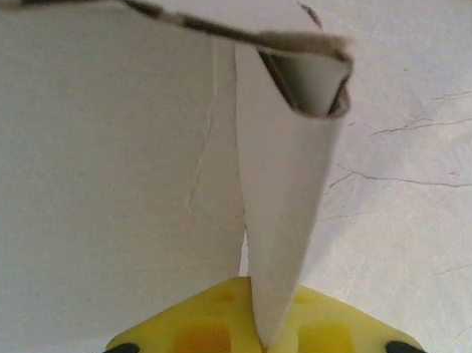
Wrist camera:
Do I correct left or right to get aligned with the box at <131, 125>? Left
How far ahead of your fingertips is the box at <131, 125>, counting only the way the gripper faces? Approximately 4.0 centimetres
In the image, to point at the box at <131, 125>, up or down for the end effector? Up
